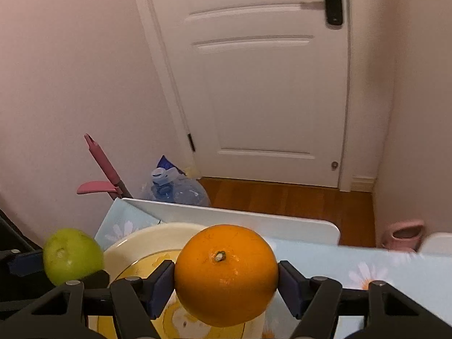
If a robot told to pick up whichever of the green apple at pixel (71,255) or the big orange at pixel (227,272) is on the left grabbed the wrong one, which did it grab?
the big orange

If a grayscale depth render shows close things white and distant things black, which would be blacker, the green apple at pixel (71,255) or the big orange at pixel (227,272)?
the green apple

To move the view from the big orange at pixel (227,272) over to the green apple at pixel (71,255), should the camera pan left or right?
left

